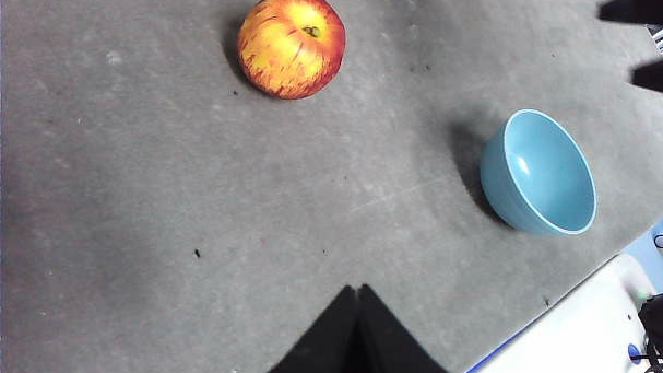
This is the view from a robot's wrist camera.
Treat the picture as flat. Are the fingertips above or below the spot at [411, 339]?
Above.
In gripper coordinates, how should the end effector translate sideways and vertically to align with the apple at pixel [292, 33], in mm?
Left 44 millimetres and up 46 millimetres.
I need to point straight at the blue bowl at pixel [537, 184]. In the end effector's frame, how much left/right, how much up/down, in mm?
Right 182 millimetres and down 111 millimetres.
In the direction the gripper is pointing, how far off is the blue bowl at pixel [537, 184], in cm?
36.7 centimetres.
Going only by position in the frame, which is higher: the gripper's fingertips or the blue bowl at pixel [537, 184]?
The blue bowl at pixel [537, 184].
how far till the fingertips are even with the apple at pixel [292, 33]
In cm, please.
23.6 centimetres.
